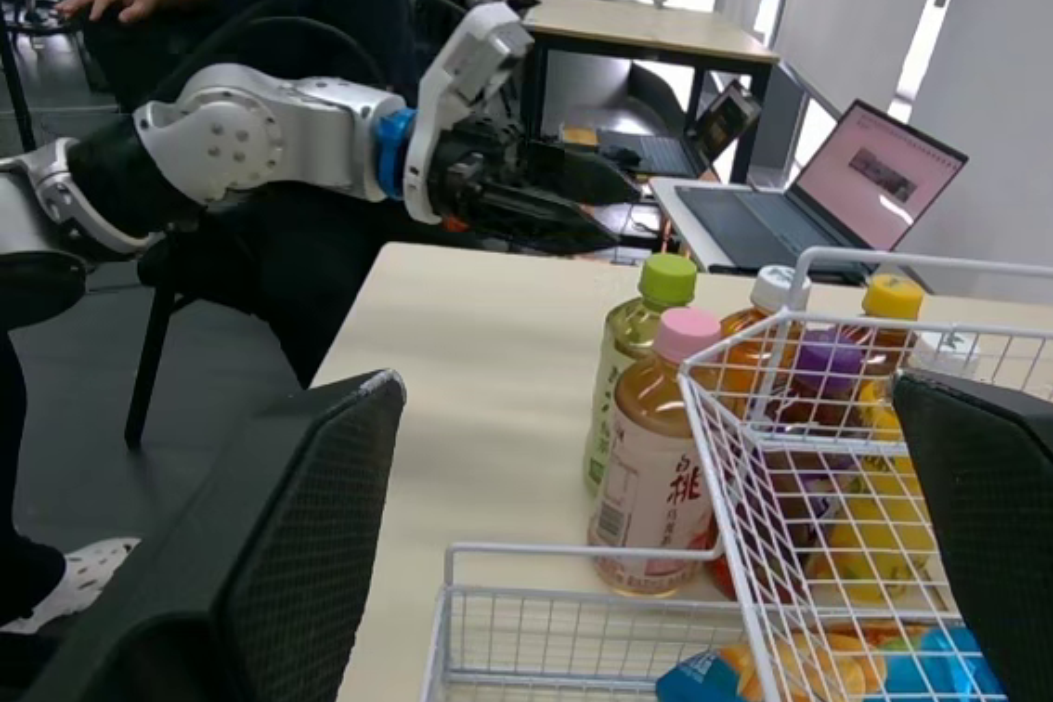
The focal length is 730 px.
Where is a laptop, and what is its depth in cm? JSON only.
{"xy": [877, 173], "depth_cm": 113.0}
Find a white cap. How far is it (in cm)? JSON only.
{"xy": [773, 283], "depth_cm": 38.2}
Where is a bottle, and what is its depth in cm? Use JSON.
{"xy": [671, 275], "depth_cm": 37.6}
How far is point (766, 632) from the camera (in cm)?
16.3
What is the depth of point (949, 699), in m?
0.239
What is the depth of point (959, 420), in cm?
8.7
